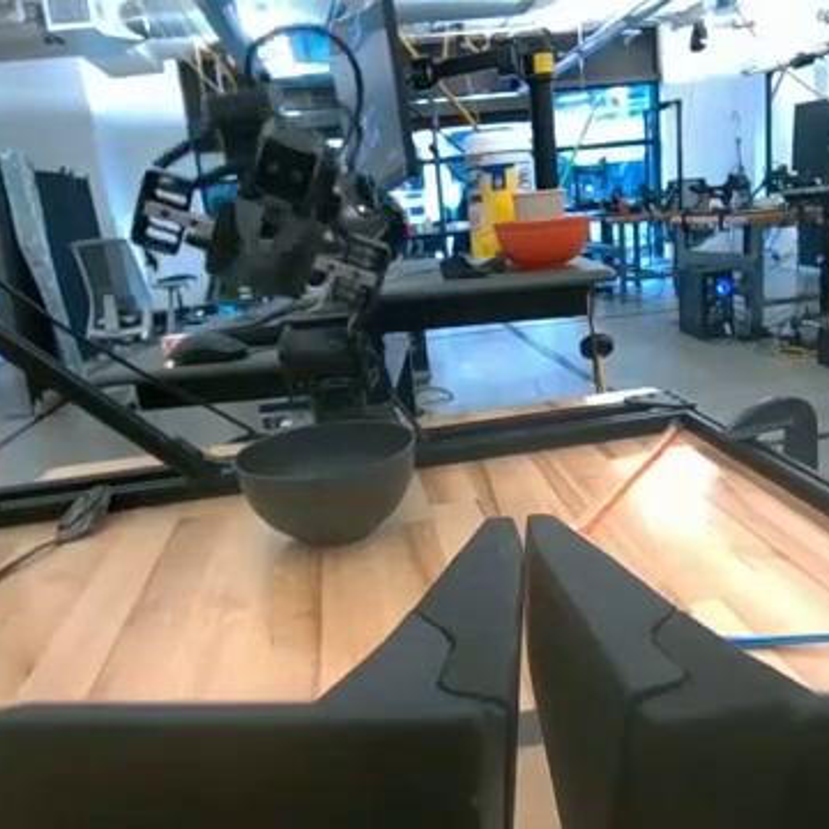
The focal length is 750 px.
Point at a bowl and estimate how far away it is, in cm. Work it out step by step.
Position in the image: (307, 493)
Endpoints: (240, 483), (408, 483)
Apparent span = 408 - 240 = 168 px
True span ~ 13.1 cm
Distance from the camera = focal length * true span / apparent span = 750 * 13.1 / 168 = 58.5 cm
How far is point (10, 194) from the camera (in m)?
4.79
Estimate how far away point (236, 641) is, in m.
0.48
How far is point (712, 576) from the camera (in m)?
0.50
